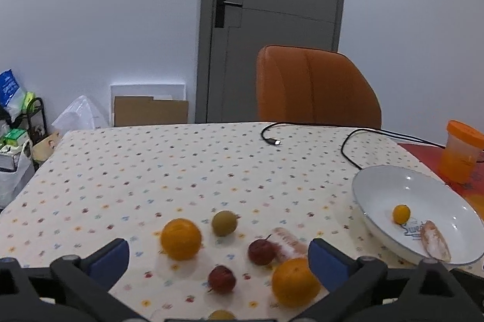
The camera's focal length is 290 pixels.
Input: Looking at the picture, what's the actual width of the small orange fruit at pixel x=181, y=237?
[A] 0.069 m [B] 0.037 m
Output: B
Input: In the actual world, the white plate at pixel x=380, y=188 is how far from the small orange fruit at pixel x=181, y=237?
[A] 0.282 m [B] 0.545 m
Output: A
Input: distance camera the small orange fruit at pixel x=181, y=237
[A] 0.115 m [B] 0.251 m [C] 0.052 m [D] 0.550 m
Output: B
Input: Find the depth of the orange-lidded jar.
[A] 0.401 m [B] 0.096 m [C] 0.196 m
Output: A
